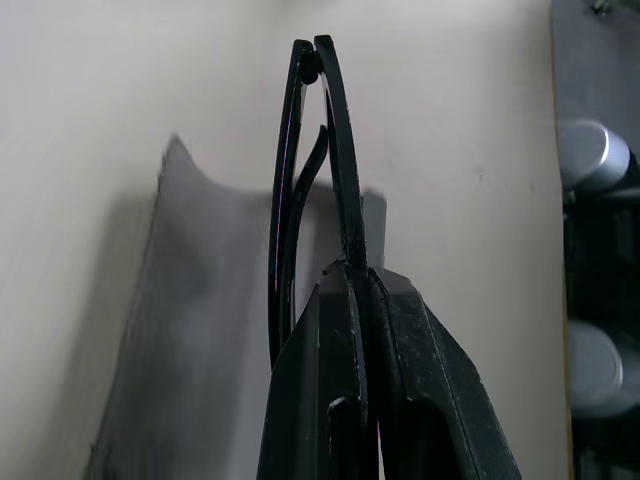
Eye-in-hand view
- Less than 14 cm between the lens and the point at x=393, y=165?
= No
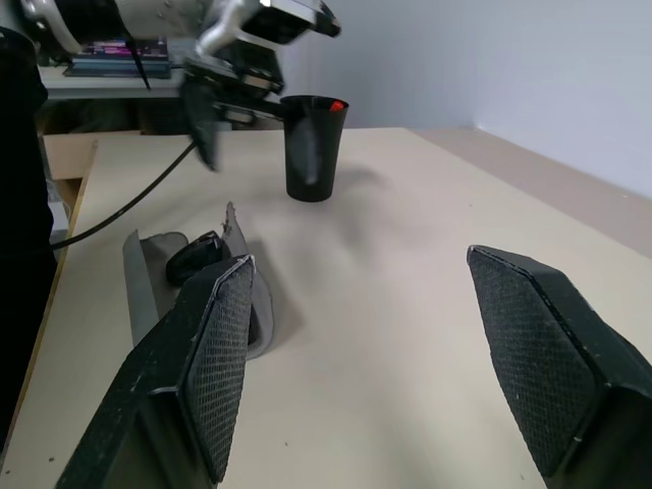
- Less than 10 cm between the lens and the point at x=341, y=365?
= No
